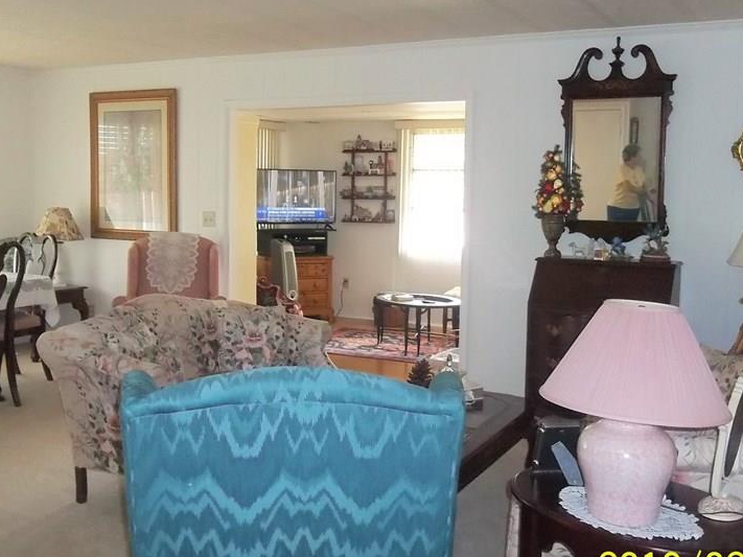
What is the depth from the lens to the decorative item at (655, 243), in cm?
485.8
